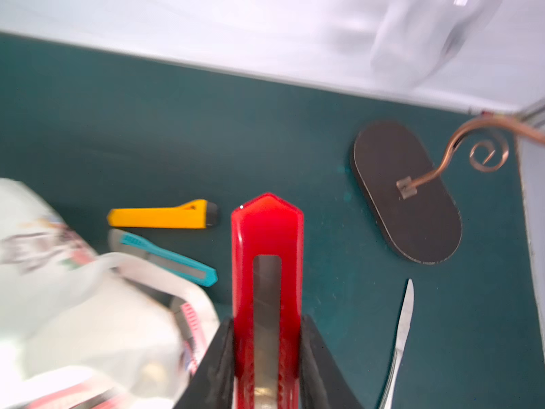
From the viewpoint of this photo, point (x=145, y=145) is 14 inches away.
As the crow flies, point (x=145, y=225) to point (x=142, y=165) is 4 inches.
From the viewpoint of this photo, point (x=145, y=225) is 12 inches away.
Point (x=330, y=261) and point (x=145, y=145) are 13 inches apart.
